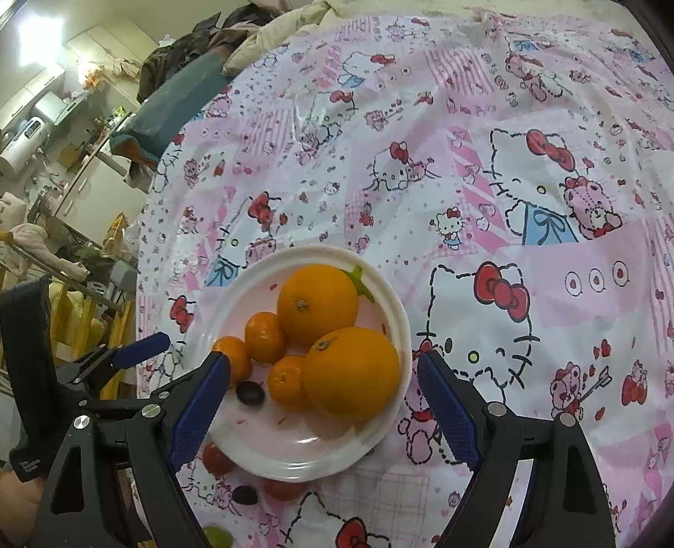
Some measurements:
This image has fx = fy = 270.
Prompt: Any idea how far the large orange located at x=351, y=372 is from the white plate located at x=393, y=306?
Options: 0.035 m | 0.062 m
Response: 0.062 m

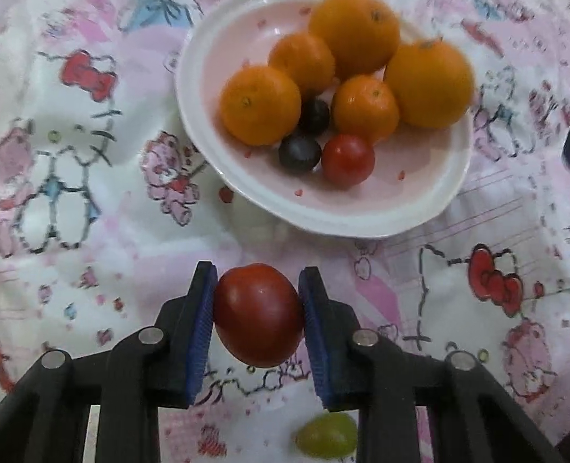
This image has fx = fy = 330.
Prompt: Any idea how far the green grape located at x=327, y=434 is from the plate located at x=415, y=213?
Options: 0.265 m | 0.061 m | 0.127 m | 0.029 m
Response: 0.127 m

